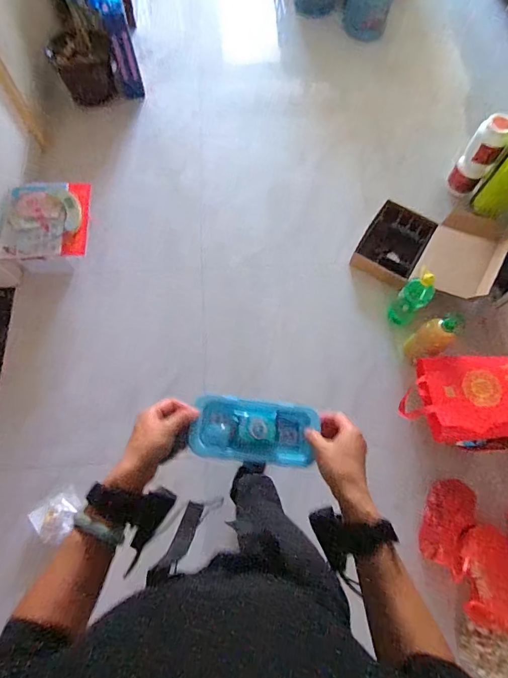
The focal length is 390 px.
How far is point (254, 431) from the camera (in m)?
0.529
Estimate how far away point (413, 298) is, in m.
1.456
